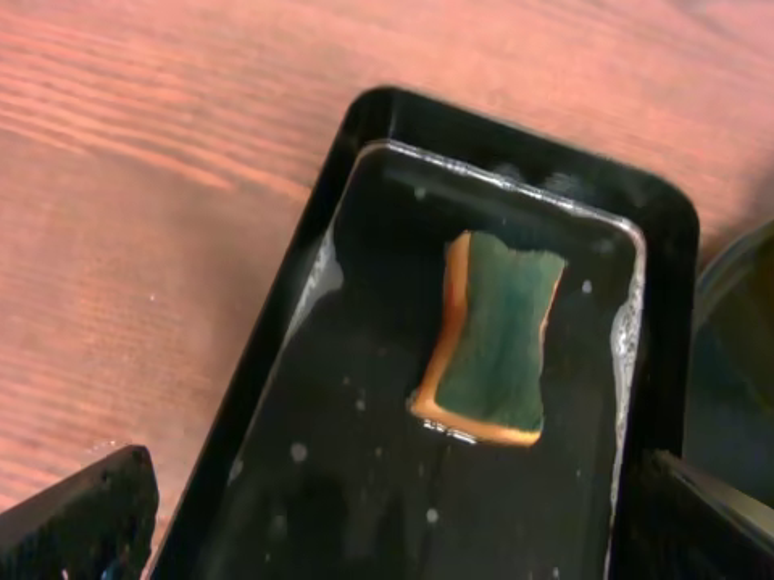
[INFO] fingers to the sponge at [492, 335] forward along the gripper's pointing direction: 0.133m
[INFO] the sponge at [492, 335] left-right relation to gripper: right
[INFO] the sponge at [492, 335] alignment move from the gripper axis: 0.044m to the right / 0.050m down
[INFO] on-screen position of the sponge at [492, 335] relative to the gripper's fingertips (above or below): above
